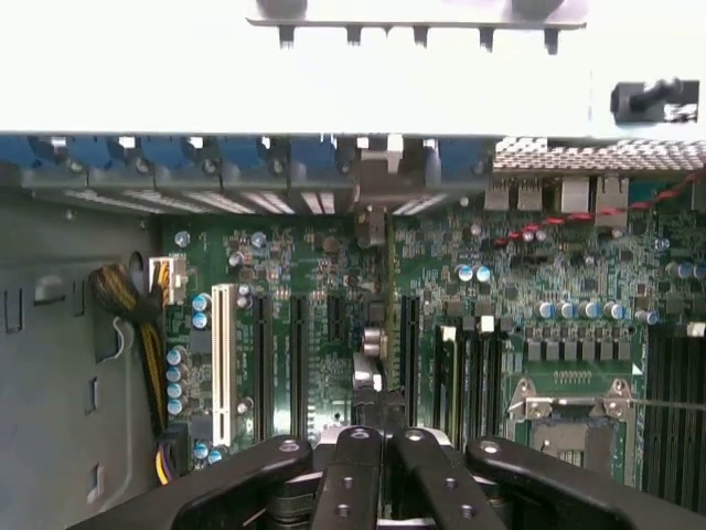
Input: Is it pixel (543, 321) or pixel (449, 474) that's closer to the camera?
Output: Pixel (449, 474)
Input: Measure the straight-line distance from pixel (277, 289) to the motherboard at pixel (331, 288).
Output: Approximately 3.0 centimetres
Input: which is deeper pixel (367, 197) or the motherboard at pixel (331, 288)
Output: The motherboard at pixel (331, 288)
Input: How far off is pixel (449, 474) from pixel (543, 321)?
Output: Approximately 17.9 centimetres
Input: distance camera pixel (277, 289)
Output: Approximately 24.1 centimetres
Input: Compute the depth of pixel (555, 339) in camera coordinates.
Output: Approximately 24.6 centimetres
